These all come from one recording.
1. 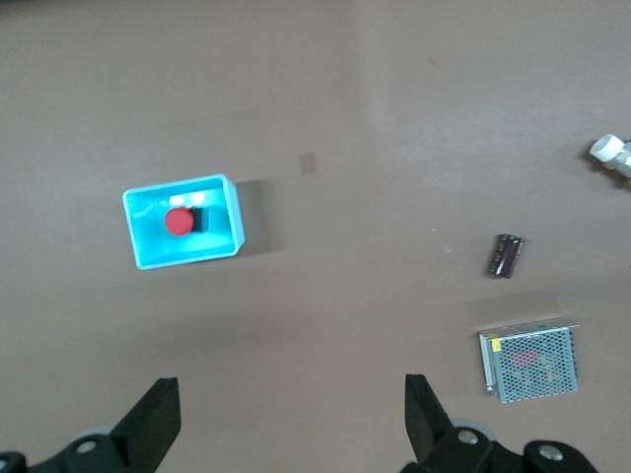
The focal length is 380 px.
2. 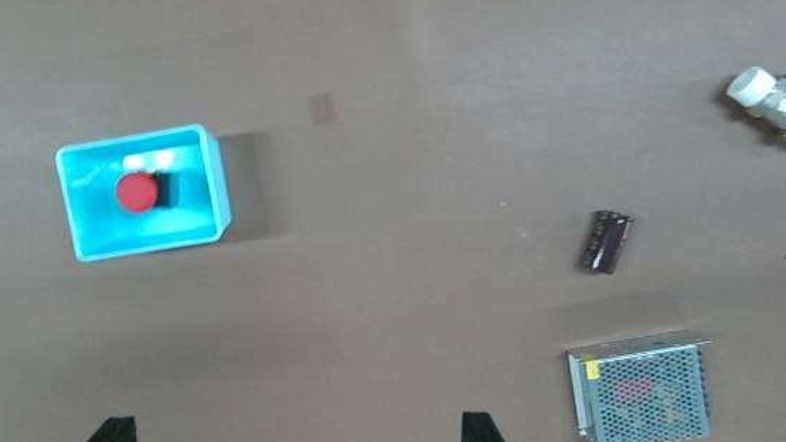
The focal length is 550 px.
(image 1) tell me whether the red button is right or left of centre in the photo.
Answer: left
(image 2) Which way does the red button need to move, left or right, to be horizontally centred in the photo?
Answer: right
